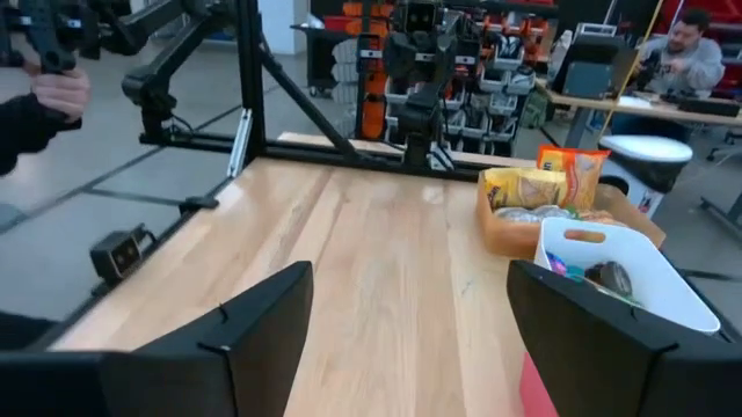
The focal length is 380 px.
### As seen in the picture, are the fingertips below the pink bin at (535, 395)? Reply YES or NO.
NO.

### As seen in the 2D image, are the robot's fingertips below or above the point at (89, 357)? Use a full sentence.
The robot's fingertips appear above the point at (89, 357) in the 2D image.

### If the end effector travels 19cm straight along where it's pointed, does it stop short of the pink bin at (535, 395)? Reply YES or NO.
NO

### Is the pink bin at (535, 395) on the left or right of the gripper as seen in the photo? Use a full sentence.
To center on the pink bin at (535, 395), the arm must translate right.

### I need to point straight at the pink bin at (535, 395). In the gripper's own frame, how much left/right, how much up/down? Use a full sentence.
Aligning the claw with the pink bin at (535, 395) in the gripper's frame takes 13.2cm to the right and 21.3cm down.

